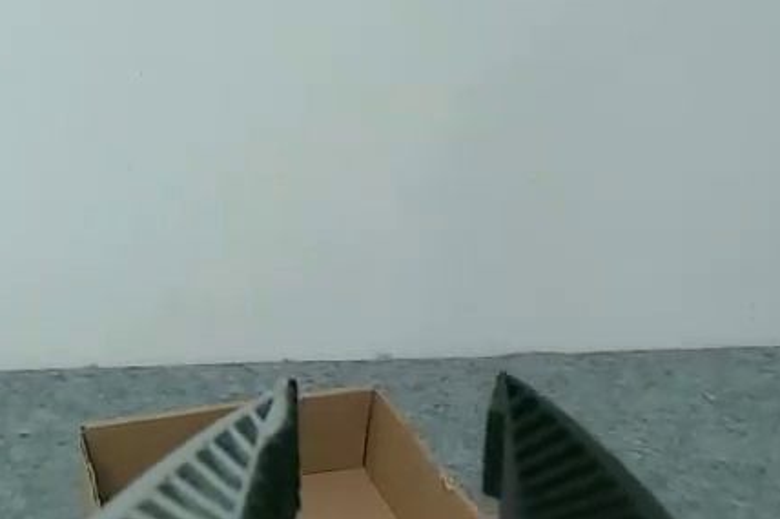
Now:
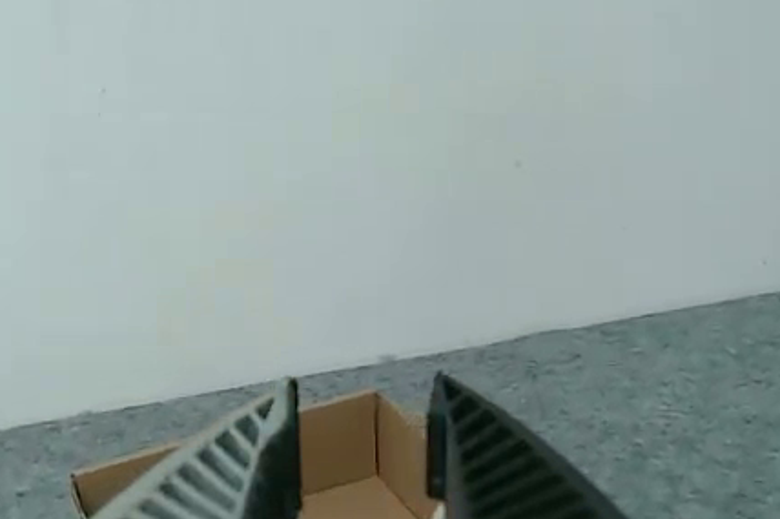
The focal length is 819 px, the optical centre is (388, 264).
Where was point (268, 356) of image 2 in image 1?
[264, 338]
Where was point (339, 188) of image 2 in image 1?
[365, 189]
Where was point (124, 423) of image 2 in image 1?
[128, 381]
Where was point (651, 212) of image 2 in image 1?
[655, 254]
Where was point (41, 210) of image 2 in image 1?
[79, 168]
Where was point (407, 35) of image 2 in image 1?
[452, 54]
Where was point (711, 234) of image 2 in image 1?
[709, 283]
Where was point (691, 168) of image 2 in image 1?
[700, 218]
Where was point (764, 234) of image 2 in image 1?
[759, 290]
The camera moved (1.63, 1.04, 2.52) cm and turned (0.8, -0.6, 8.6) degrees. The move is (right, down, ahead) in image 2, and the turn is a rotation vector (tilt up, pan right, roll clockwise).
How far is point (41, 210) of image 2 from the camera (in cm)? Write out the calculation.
Same point in image 1: (79, 168)
Lens distortion: small
Without the rotation = (79, 168) rotated by (-0.8, 0.6, -8.6) degrees = (79, 226)
Shift in x = 79 - 41 = 38 px
Pixels from centre = 79 - 388 = -309 px
Depth = (focal length * move right - pixels from centre * move ahead) / shift = (819 * 1.63 - (-309) * 2.52) / 38 = (1334.97 - (-778.68)) / 38 = 2113.65 / 38 = 55.6 cm
